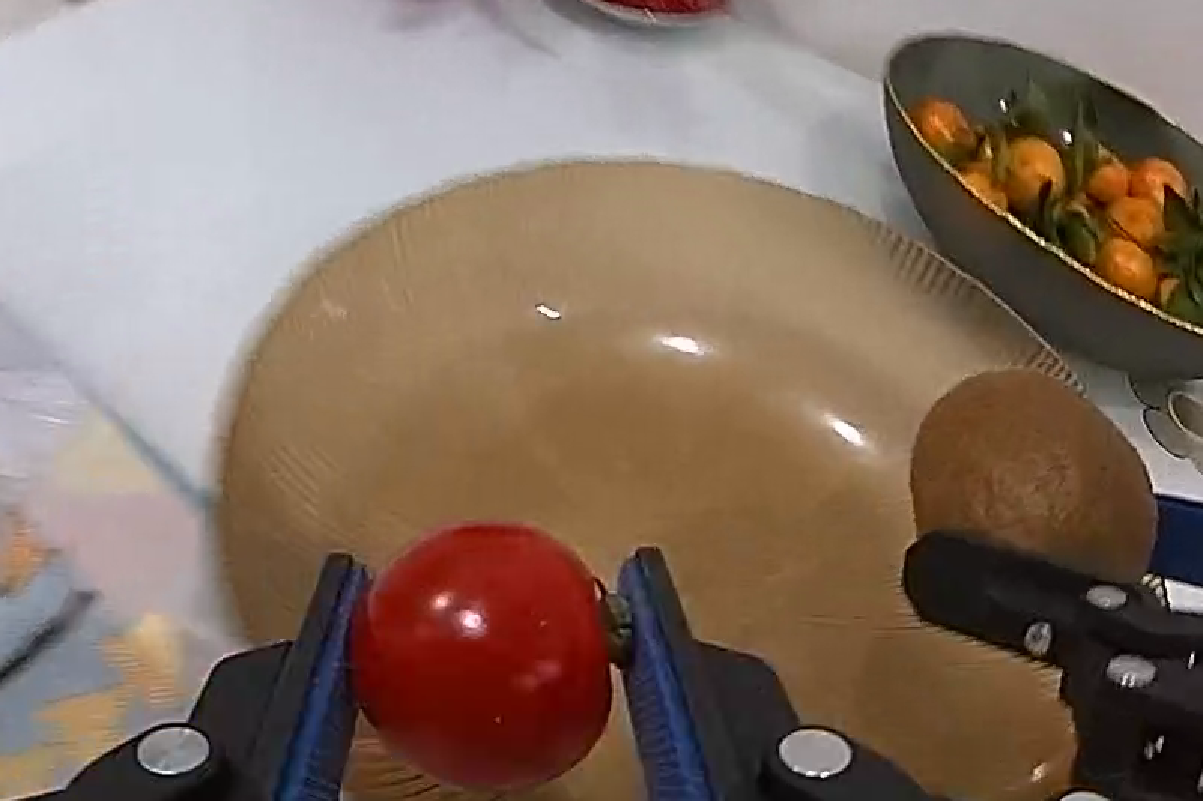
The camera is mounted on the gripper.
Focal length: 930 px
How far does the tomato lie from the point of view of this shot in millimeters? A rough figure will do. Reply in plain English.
Along the camera's viewing axis, the tomato is 102 mm out.
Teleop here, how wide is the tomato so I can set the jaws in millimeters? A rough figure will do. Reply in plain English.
In reality, the tomato is 33 mm wide.
